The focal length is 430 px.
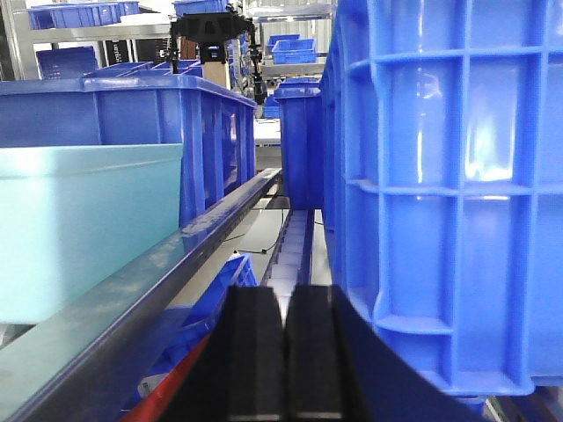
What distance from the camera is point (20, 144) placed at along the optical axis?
481mm

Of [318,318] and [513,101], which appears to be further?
[513,101]

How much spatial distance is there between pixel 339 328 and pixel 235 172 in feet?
2.028

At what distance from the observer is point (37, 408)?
0.171 meters

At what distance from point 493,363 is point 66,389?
7.37 inches

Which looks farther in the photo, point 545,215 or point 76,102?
point 76,102

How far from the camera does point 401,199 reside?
18.7 cm

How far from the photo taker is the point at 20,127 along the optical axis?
474 millimetres

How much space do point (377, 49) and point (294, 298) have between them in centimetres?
11.8

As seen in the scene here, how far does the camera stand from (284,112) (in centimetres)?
59.5

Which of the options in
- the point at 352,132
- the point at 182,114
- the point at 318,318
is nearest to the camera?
the point at 318,318

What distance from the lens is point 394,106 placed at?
0.183m

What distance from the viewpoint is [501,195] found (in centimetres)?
17.9

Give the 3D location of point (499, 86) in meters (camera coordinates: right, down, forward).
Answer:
(0.086, -0.044, 0.173)

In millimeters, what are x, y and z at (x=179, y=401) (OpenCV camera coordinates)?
(-17, 33, 71)

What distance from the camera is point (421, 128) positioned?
0.181m

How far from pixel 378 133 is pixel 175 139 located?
0.321 metres

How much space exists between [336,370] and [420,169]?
0.122 metres

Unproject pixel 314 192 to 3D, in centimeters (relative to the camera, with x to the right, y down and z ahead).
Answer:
(5.0, -0.7, 65.2)

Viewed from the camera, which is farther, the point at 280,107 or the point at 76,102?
the point at 280,107

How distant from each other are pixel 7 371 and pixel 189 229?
265 mm

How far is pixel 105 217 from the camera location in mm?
305

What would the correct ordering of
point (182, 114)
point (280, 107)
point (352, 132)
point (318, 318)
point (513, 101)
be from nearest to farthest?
point (318, 318) → point (513, 101) → point (352, 132) → point (182, 114) → point (280, 107)
